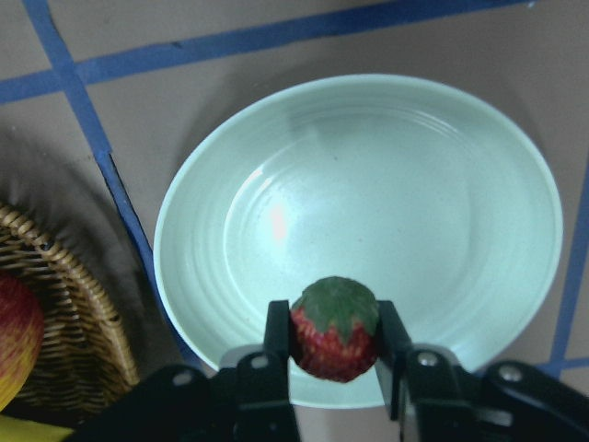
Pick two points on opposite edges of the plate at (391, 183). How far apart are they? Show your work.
Real span ≈ 18.3 cm
Edge pixels: (158, 220), (562, 223)
Span in pixels = √((562 − 158)² + (223 − 220)²) = 404 px
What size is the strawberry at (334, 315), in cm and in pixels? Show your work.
Real span ≈ 3.3 cm
Edge pixels: (331, 380), (336, 277)
Span in pixels = √((336 − 331)² + (380 − 277)²) = 103 px
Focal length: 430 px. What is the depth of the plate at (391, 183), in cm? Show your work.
Depth = focal length × real span ÷ span in pixels = 430 × 18.3 ÷ 404 = 19.5 cm
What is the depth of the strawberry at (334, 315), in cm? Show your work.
Depth = focal length × real span ÷ span in pixels = 430 × 3.3 ÷ 103 = 13.8 cm
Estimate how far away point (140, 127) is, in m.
0.195
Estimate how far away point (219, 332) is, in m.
0.237
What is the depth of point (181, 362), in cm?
28.3
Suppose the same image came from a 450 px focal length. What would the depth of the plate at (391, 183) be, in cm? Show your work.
Depth = focal length × real span ÷ span in pixels = 450 × 18.3 ÷ 404 = 20.4 cm
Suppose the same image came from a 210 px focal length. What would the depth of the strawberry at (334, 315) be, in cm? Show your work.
Depth = focal length × real span ÷ span in pixels = 210 × 3.3 ÷ 103 = 6.7 cm
